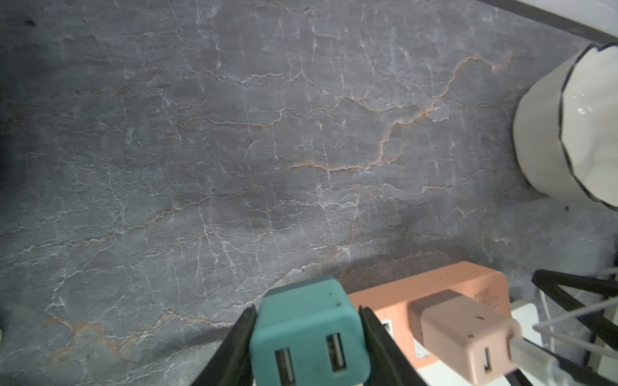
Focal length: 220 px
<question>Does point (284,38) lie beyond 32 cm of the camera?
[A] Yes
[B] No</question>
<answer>[B] No</answer>
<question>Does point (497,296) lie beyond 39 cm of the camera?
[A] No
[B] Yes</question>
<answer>[A] No</answer>
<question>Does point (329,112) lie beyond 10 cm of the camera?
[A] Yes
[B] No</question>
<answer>[A] Yes</answer>
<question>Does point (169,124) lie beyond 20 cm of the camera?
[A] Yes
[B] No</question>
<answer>[B] No</answer>
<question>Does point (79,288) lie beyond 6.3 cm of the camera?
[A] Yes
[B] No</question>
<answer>[A] Yes</answer>
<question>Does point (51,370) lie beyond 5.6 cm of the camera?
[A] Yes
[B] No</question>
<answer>[A] Yes</answer>
